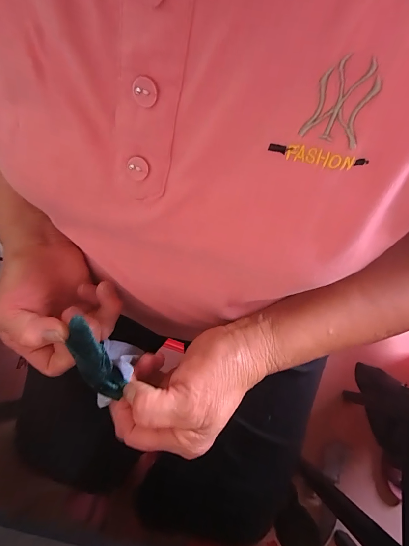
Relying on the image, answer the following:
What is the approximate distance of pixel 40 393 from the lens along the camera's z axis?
1.498 feet

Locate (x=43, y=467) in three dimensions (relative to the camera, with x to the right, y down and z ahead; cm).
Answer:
(-23.6, 28.5, 43.9)

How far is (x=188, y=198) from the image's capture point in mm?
164

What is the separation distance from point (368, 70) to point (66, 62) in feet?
0.441

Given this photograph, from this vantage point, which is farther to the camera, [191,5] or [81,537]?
[81,537]

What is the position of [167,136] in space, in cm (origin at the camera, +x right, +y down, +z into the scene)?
(-1.9, -6.9, 14.9)

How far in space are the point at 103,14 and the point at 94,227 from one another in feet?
0.402

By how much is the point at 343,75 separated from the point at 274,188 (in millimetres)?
51

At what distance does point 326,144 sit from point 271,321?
0.472 feet

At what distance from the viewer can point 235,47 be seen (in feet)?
0.385

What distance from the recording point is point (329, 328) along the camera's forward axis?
0.230m

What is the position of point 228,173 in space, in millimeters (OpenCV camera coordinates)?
(12, -51, 150)

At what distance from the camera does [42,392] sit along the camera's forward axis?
459 millimetres

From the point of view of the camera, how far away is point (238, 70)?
4.82 inches

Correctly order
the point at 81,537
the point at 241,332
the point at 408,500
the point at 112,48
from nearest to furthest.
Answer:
the point at 112,48 < the point at 241,332 < the point at 408,500 < the point at 81,537

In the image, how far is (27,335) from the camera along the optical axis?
221mm

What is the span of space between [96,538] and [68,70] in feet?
3.161

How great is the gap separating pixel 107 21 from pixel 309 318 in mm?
219

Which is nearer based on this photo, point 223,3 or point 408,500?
point 223,3

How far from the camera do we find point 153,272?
0.224m

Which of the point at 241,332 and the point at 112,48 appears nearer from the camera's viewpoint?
the point at 112,48

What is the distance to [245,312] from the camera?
26.0 cm

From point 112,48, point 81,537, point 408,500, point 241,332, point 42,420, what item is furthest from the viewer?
point 81,537
